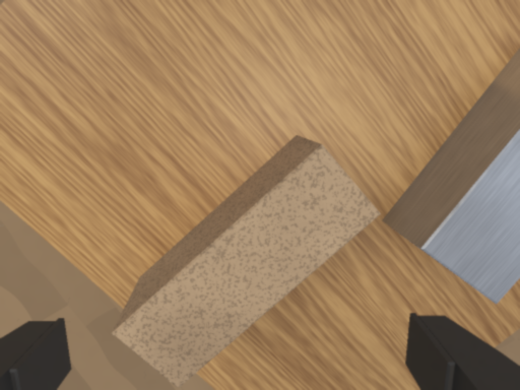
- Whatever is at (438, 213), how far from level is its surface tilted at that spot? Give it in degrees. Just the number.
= 90
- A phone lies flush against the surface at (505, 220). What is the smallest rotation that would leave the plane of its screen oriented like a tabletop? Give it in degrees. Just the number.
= 0
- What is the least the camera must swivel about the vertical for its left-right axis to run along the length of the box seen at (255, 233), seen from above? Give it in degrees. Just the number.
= 42
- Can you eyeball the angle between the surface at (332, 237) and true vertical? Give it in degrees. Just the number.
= 90
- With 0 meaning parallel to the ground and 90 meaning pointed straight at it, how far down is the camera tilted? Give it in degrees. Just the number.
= 76
